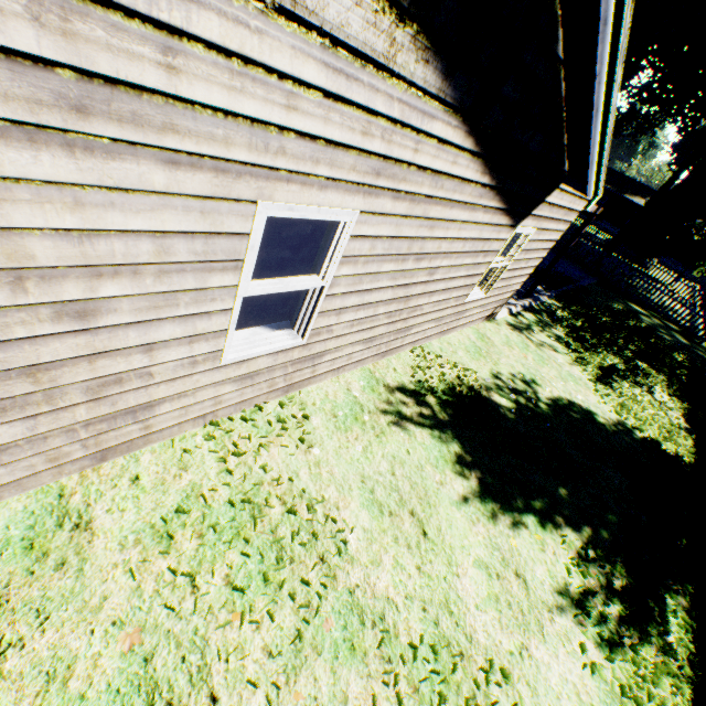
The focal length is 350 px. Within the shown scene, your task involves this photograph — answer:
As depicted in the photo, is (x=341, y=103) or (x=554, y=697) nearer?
(x=341, y=103)

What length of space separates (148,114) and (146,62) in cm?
20

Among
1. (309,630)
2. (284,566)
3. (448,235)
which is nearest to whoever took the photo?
(309,630)

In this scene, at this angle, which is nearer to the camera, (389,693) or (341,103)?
(341,103)

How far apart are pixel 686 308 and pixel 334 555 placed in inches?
895

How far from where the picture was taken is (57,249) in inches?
72.1

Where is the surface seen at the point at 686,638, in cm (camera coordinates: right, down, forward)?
(411, 351, 435)

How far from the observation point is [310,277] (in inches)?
285

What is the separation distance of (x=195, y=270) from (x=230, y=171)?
71 centimetres

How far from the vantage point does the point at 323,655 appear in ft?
9.31

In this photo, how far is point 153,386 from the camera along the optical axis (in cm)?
297

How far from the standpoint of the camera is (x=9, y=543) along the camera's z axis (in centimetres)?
260

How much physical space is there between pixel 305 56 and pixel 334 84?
0.27 meters

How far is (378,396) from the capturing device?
539cm

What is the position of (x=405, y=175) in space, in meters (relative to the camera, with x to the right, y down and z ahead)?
(0.48, -1.61, 3.21)

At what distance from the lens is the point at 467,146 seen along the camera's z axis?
3.50 metres

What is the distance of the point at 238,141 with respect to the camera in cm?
205

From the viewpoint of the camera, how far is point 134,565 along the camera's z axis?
110 inches

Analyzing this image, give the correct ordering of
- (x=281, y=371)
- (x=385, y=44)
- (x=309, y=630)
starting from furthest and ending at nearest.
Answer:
(x=281, y=371) > (x=309, y=630) > (x=385, y=44)

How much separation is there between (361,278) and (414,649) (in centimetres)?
355

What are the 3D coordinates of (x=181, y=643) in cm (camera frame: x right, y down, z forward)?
(-125, 211, 257)

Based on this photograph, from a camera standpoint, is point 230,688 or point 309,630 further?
point 309,630

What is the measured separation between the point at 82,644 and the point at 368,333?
404 cm
